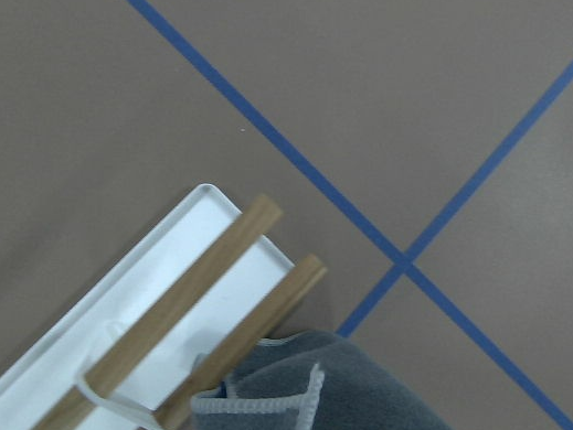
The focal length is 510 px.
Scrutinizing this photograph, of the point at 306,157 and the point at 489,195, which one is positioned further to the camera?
the point at 489,195

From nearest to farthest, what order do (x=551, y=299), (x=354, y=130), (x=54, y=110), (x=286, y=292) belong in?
(x=286, y=292) < (x=54, y=110) < (x=354, y=130) < (x=551, y=299)

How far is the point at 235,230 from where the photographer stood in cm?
24.5

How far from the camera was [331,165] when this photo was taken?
39.2cm

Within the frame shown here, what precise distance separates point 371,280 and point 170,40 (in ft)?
0.766

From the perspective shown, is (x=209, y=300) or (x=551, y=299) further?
(x=551, y=299)

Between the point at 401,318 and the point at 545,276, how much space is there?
5.01 inches

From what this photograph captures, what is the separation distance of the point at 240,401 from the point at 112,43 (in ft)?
0.899

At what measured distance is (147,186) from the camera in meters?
0.365

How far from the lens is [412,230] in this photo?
15.84 inches

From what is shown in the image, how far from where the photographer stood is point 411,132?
40.5cm

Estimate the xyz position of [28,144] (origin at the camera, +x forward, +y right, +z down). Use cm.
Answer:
(35.1, -18.0, -4.9)

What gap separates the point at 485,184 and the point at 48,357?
0.351 metres

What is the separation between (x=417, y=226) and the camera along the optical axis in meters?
0.403

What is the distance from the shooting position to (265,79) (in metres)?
0.385

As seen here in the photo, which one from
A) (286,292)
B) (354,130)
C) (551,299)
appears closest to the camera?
(286,292)

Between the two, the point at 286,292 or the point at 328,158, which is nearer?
the point at 286,292

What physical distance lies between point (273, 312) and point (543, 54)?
327 millimetres

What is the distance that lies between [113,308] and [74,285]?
0.103 feet

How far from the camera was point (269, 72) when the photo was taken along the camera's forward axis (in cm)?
38.6

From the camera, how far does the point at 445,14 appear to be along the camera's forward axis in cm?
41.5

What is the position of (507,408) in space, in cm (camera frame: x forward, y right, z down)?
(41.1, 17.3, 15.3)

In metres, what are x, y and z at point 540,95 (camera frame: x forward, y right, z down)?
(0.429, 0.207, -0.098)
